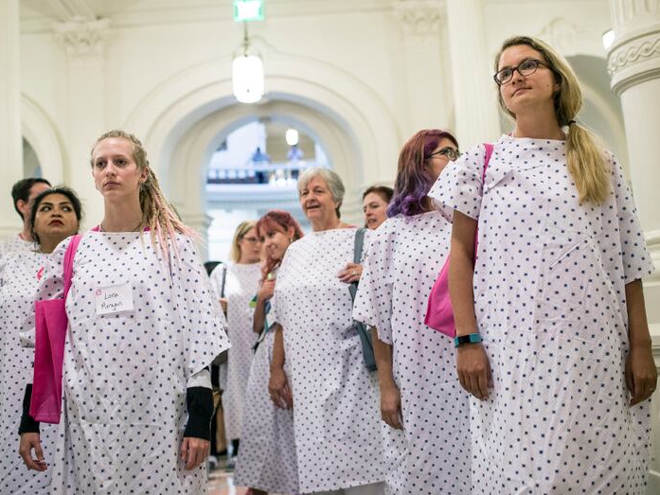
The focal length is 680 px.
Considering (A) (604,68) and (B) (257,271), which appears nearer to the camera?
(B) (257,271)

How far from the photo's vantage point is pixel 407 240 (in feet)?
8.84

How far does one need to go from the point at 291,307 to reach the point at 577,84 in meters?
1.85

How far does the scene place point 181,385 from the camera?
2130 millimetres

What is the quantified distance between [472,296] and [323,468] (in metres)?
1.48

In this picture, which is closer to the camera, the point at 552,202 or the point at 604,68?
the point at 552,202

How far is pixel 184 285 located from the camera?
7.37 ft

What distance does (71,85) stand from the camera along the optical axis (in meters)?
8.64

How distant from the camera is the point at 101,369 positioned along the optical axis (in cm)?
208

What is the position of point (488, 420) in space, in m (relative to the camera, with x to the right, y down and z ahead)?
(0.45, 0.50, 1.94)

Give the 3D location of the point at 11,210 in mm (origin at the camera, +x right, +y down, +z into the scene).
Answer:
(-2804, -326, 6006)

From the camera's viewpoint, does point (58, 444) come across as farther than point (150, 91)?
No

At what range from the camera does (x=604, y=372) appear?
1.82m

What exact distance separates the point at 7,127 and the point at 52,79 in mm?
2862

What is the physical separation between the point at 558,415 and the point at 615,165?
0.78 meters

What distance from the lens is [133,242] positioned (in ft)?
7.39

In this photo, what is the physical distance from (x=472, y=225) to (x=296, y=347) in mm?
1570

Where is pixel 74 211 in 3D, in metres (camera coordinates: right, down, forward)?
(-1.25, -0.18, 3.34)

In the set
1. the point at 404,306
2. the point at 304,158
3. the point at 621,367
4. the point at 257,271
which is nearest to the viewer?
the point at 621,367

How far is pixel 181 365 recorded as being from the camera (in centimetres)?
215

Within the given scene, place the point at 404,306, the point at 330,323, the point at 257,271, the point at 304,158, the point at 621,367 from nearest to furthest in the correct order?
the point at 621,367, the point at 404,306, the point at 330,323, the point at 257,271, the point at 304,158

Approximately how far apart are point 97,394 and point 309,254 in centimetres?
160

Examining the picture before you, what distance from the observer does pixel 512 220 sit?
6.30 feet
